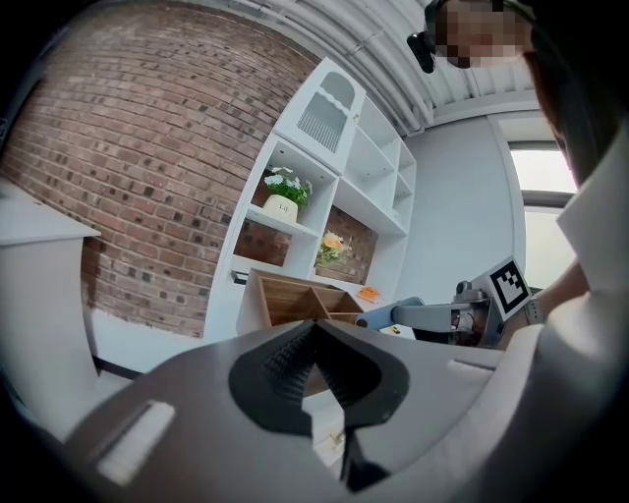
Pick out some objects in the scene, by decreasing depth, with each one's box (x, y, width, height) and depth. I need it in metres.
1. orange object: [358, 287, 24, 17]; 0.927 m
2. potted plant: [315, 231, 37, 36]; 0.604 m
3. potted plant: [263, 167, 50, 56]; 0.505 m
4. white cabinet: [204, 59, 212, 284]; 0.503 m
5. wooden compartment box: [237, 270, 126, 65]; 0.214 m

